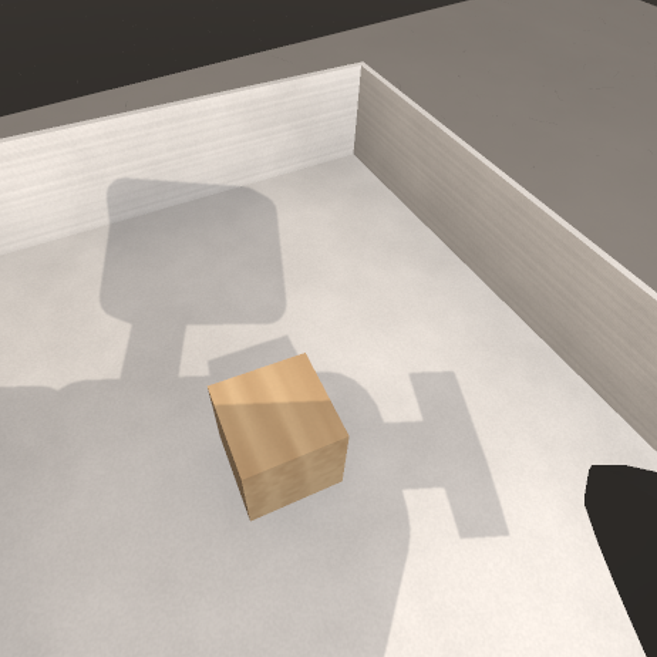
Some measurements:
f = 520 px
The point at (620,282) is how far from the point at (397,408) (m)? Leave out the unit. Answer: 0.073
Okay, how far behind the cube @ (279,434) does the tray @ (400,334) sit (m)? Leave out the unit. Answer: 0.054
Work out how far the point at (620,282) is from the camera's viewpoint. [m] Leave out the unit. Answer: 0.143
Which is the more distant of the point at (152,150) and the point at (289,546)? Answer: point at (152,150)
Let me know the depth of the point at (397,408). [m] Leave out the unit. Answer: 0.160
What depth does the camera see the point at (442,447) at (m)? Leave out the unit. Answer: 0.152
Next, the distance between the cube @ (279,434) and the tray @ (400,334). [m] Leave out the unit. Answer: 0.069
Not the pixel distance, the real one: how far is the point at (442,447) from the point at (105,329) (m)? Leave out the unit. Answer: 0.114
